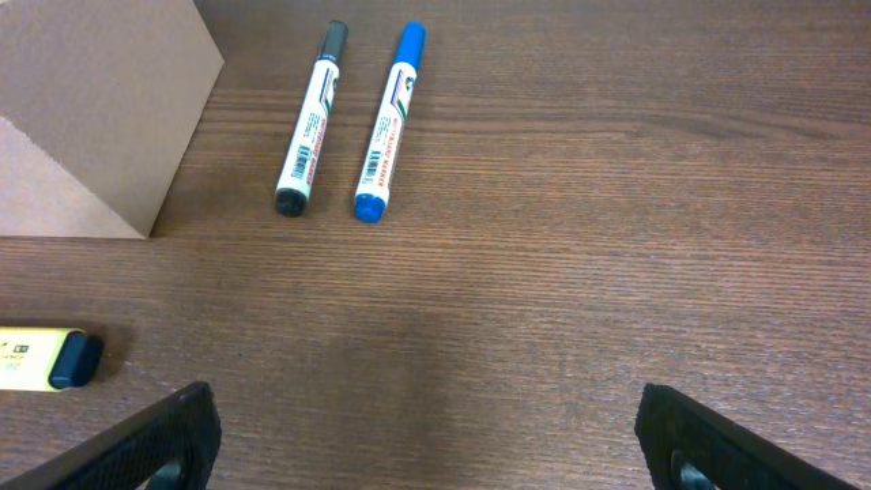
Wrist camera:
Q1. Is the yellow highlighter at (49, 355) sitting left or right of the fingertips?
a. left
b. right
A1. a

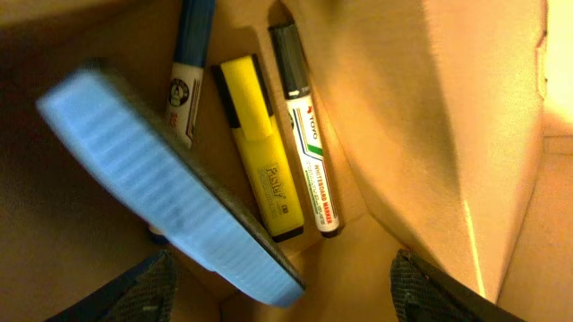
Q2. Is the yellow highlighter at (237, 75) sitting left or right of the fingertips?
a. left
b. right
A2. a

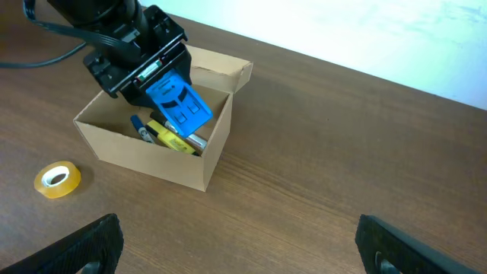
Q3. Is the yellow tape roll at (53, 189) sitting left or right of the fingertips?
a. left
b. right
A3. a

